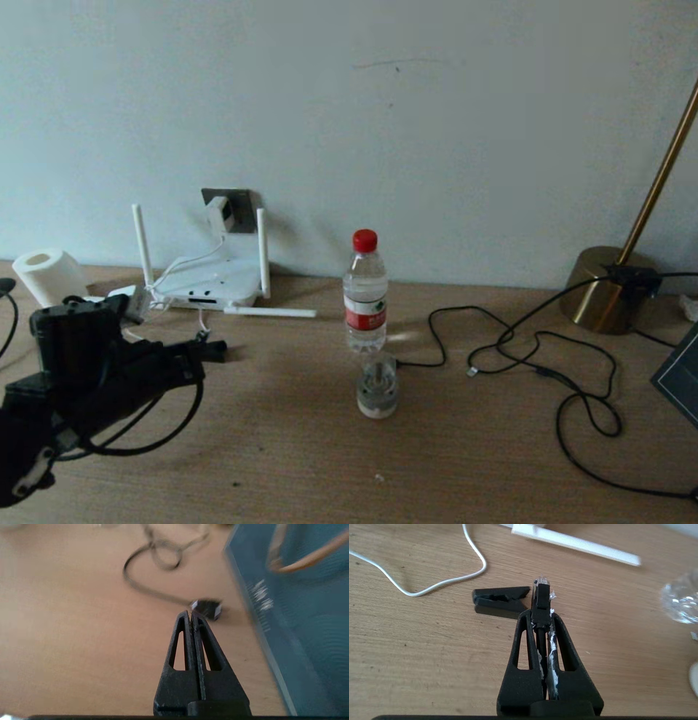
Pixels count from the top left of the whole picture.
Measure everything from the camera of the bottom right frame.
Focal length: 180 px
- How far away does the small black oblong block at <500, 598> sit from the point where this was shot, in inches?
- 6.6 in
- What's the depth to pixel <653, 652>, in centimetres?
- 21.7 cm
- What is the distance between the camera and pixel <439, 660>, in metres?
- 0.156 m
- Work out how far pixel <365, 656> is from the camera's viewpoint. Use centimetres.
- 14.2 cm
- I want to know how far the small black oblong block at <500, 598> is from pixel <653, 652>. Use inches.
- 7.8 in
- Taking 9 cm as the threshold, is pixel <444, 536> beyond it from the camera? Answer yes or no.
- yes
